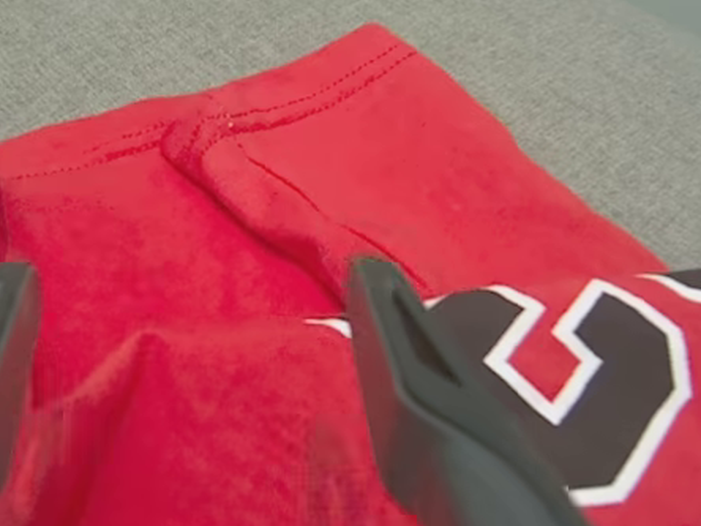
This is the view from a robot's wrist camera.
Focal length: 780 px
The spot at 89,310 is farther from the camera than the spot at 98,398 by 2.3 cm.
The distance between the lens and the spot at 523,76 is 23.1 cm.
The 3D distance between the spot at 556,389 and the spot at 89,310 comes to 9.5 cm.
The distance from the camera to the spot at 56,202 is 18.1 cm.
